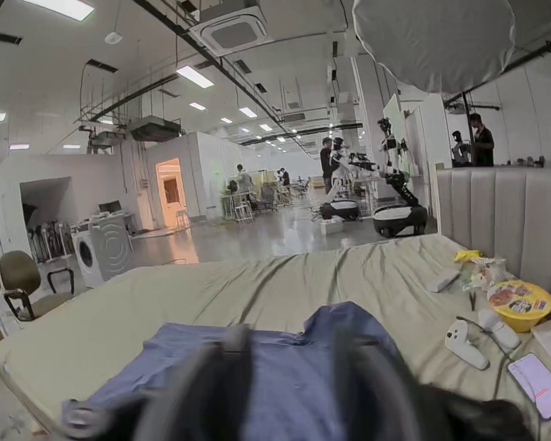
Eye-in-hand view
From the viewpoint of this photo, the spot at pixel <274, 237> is 4.102 meters away.
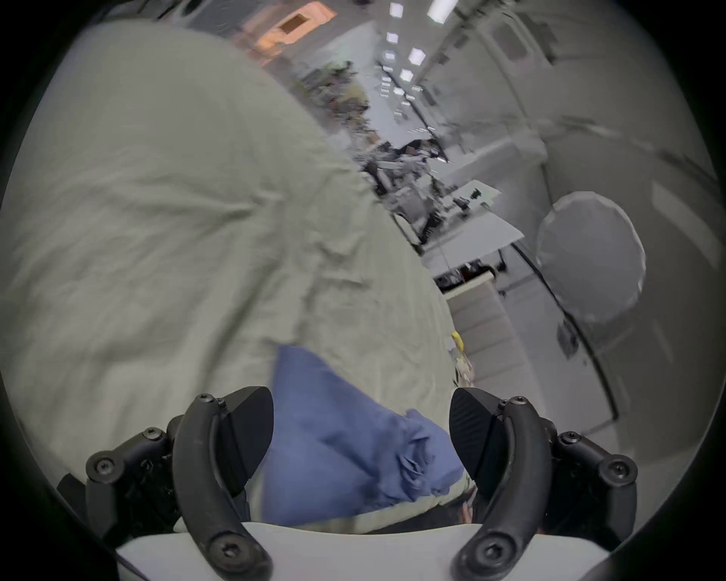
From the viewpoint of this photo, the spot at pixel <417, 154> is 3.435 meters away.
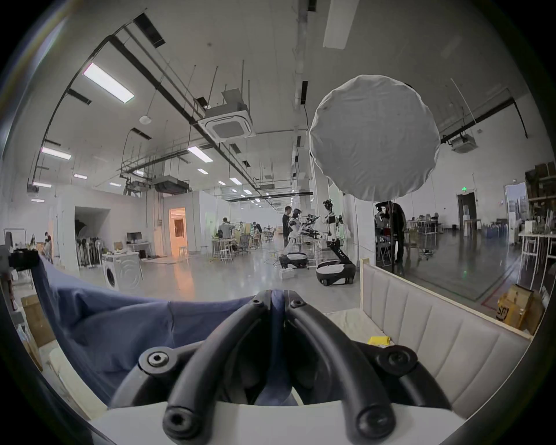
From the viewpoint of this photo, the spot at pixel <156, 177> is 6.123 meters away.
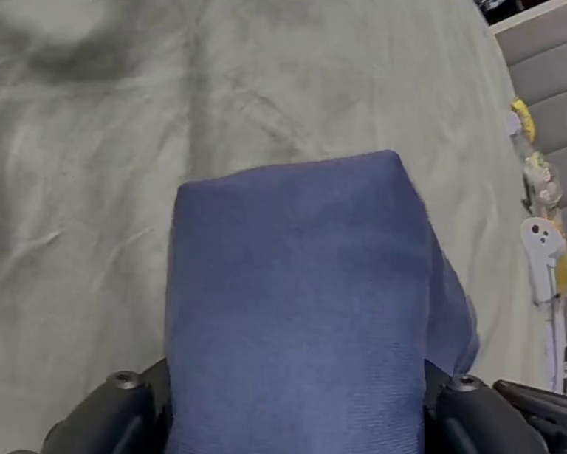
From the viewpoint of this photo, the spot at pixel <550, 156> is 0.921 meters away.
